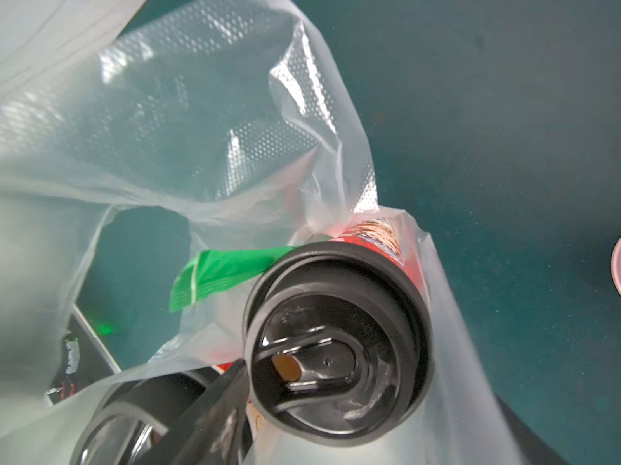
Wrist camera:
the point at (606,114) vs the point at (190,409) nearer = the point at (190,409)
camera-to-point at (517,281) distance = 244mm
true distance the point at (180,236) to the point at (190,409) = 315mm
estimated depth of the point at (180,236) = 363mm
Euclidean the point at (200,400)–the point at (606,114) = 409mm
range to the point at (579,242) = 232mm
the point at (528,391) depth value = 231mm
